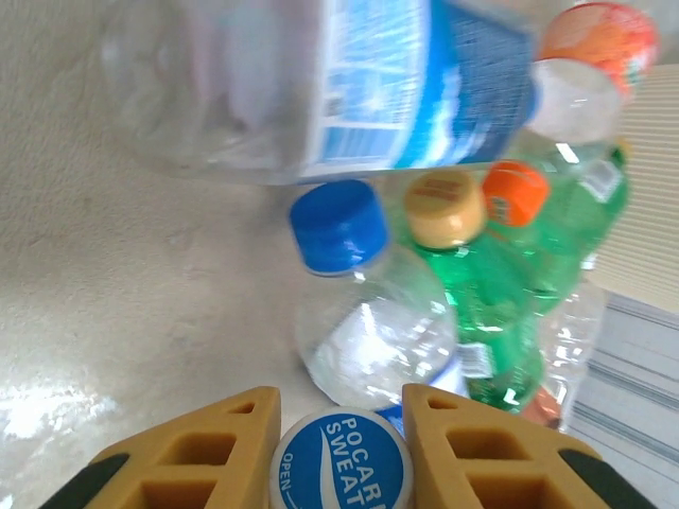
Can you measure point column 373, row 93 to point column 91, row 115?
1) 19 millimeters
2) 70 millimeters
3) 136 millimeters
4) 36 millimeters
2
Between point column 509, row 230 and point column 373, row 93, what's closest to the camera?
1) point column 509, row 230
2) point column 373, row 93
2
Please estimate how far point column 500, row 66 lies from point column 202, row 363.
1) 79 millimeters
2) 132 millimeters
2
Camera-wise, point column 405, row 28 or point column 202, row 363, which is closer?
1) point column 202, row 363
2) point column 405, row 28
2
